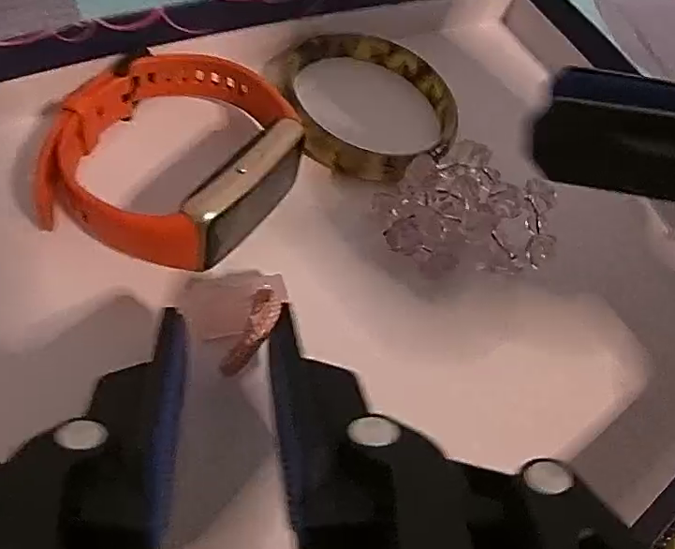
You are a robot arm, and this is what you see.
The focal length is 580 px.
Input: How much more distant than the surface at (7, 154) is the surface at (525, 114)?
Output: 2.7 in
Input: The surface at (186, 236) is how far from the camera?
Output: 5.1 in
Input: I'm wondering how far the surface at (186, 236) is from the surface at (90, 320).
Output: 1.3 in
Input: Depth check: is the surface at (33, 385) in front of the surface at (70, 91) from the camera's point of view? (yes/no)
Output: yes
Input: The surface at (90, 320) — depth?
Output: 5.1 in
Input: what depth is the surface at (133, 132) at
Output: 6.2 in
